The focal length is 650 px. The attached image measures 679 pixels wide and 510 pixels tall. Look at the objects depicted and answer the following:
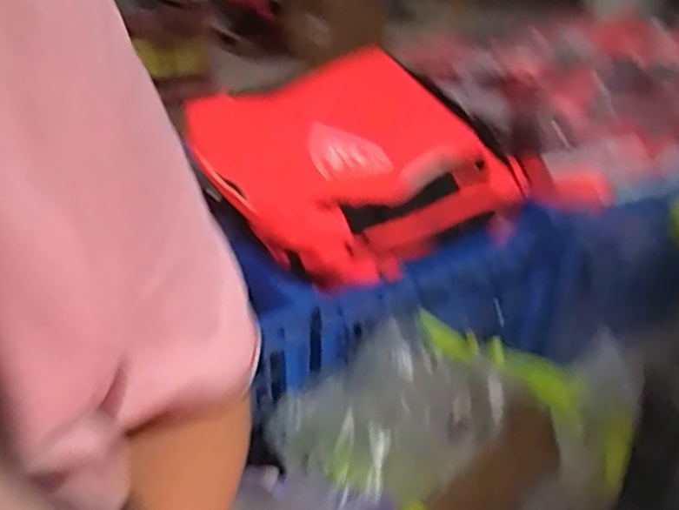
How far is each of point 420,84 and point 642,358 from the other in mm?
691

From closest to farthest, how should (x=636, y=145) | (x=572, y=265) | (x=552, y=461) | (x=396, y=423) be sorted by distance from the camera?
(x=396, y=423) < (x=552, y=461) < (x=572, y=265) < (x=636, y=145)

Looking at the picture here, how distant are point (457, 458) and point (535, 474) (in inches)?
5.77

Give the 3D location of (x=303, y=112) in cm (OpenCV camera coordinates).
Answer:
(-6.9, -27.6, 126.9)

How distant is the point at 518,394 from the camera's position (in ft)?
4.032

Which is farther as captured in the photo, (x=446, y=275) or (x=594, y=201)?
(x=594, y=201)

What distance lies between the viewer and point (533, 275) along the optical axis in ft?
4.400

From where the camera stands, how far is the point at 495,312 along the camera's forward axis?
1.355 m

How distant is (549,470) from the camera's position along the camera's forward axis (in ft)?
3.878

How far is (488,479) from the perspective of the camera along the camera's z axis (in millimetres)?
1217

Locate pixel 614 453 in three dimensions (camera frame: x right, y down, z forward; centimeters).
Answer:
(52.9, 38.3, 126.1)

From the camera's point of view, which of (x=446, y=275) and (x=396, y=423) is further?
(x=446, y=275)

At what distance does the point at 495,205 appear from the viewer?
1219 millimetres

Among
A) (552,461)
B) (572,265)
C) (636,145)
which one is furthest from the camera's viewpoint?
(636,145)

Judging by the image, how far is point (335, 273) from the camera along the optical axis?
41.85 inches

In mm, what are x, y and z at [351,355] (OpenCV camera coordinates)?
(21, 169, 1101)

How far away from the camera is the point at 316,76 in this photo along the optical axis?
4.323 ft

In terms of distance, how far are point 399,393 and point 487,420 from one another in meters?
0.208

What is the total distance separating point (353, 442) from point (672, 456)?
45.1 centimetres

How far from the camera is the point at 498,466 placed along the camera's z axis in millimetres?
1216

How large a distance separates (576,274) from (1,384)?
51.01 inches

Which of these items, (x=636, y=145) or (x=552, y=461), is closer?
(x=552, y=461)

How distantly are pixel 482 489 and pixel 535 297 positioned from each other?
15.74 inches
